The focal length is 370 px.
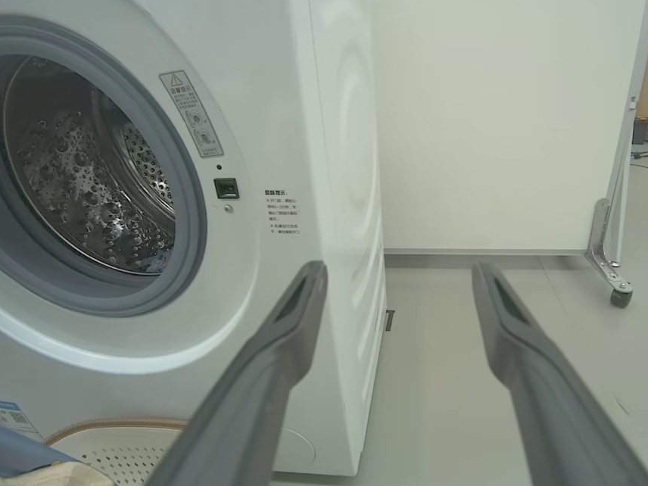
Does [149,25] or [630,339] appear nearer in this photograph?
[149,25]

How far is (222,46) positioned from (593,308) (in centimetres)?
101.4

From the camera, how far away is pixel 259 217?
0.38 metres

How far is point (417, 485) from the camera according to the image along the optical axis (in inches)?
20.95

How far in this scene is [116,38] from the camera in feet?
1.20

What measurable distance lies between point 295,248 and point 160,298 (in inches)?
7.87

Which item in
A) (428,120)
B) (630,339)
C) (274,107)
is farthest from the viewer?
(428,120)

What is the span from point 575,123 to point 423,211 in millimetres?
460

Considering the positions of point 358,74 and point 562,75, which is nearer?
point 358,74

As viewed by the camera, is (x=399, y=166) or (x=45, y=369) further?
(x=399, y=166)

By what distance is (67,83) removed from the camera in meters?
0.72

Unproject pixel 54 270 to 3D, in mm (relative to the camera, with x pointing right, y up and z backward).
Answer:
(-351, -38, -544)

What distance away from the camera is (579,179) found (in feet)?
3.13

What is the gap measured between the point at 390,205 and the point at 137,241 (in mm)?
645

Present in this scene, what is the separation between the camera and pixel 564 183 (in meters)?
0.97

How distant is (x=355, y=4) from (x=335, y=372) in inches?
19.22

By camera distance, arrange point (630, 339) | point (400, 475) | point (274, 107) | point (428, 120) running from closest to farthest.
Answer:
point (274, 107) < point (400, 475) < point (630, 339) < point (428, 120)

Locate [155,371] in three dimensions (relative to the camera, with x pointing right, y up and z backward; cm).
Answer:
(-21.7, -16.8, -51.4)

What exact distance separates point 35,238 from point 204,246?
0.944ft

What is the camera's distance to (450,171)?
1.02m

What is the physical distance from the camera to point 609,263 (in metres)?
0.98

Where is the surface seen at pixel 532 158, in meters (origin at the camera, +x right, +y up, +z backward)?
(0.565, 0.233, -0.962)

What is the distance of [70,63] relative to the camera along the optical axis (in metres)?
0.38
